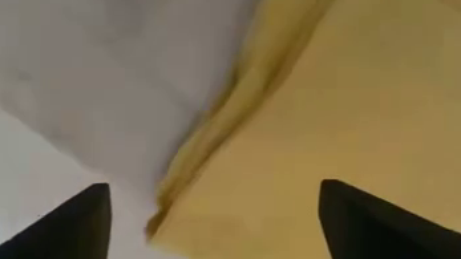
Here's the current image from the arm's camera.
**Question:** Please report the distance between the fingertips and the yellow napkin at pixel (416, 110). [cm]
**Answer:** about 7.0 cm

